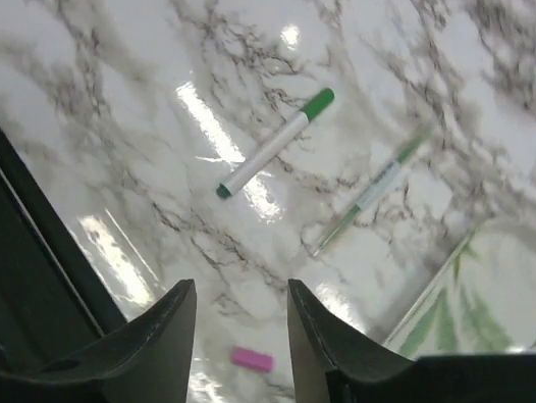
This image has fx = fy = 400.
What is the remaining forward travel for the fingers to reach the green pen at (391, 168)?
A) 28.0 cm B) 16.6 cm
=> B)
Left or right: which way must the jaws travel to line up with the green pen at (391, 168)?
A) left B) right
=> B)
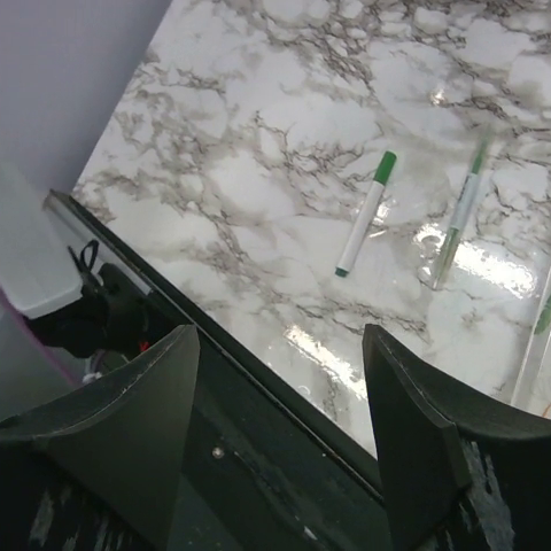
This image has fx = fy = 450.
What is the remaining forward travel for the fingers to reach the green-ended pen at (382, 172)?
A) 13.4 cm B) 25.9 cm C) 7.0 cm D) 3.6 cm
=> B)
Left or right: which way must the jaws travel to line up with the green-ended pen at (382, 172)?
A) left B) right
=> B)
